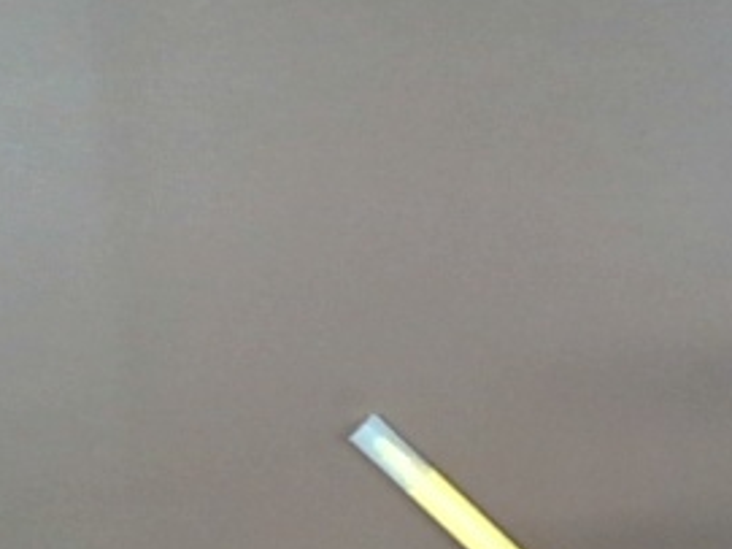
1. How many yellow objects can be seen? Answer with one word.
One
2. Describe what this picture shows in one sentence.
A slim yellow stick-like object with a whitish, see-through-looking tip reaches in from the bottom edge over a plain greyish-brown surface.
3. How far away from the viewer does the yellow pen near (465, 534) sit?
45.4 centimetres.
4. Checking: how far is the spot at pixel (174, 255) from the yellow pen near (465, 534)?
17.5 centimetres.
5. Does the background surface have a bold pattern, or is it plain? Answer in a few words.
Plain, with no bold pattern
